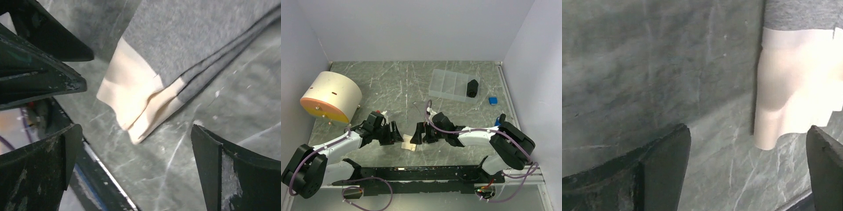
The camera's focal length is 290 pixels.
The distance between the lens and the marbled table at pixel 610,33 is 12.0 centimeters.
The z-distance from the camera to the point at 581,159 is 13.9 centimeters.
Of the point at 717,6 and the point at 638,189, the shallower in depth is the point at 638,189.
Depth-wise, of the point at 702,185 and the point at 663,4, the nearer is the point at 663,4.
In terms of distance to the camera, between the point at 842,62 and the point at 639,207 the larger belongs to the point at 842,62.
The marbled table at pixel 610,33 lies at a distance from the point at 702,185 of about 10.7 centimeters.
